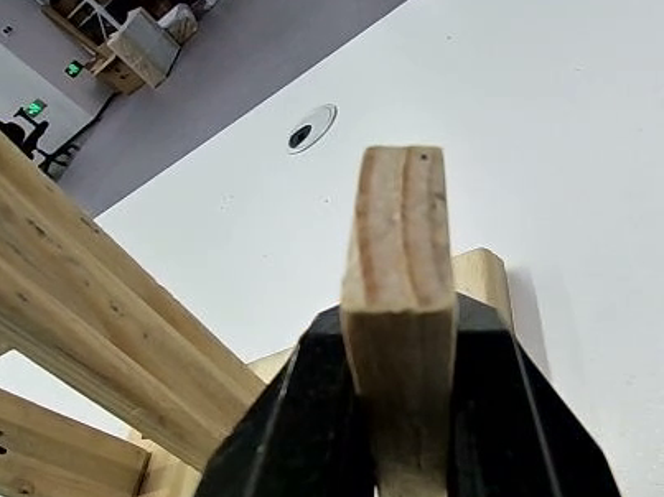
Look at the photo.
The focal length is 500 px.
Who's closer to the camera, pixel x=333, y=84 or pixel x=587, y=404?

That's pixel x=587, y=404.

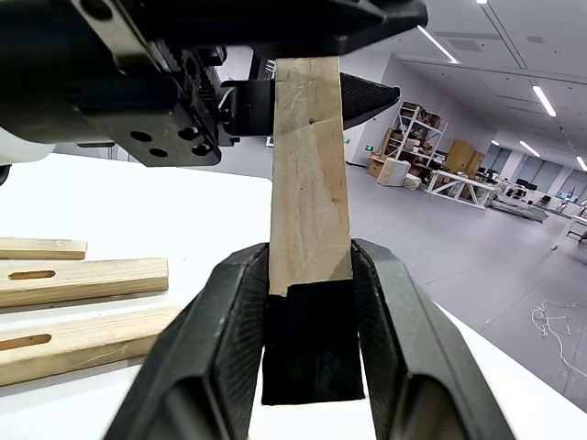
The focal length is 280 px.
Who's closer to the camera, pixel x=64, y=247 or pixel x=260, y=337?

That's pixel x=260, y=337.

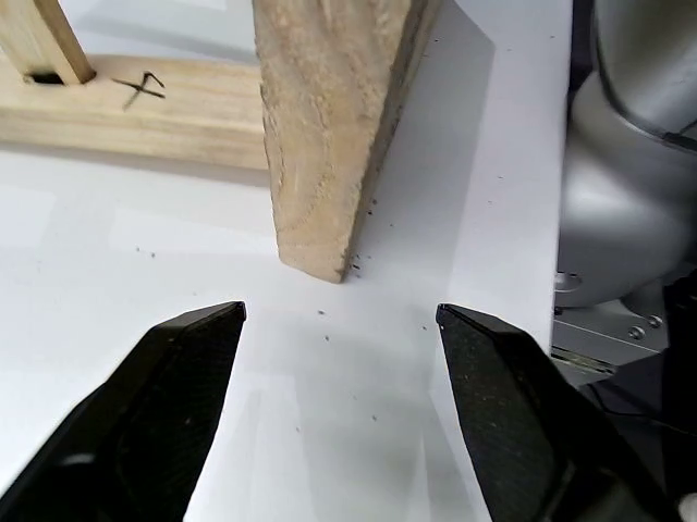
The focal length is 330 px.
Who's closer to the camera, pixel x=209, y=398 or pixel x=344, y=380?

That's pixel x=209, y=398.

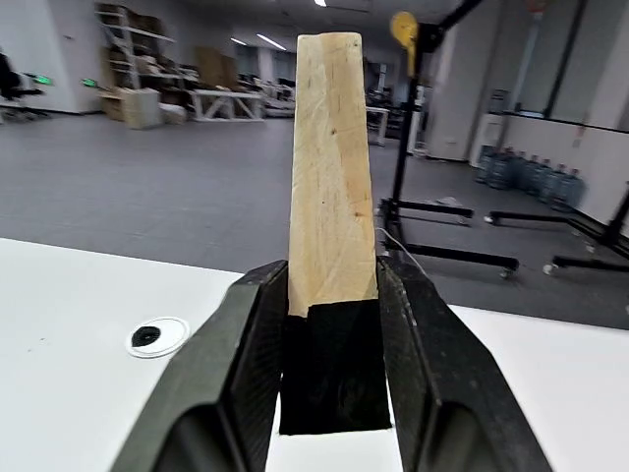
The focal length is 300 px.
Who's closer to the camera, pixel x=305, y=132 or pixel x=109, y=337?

That's pixel x=305, y=132.

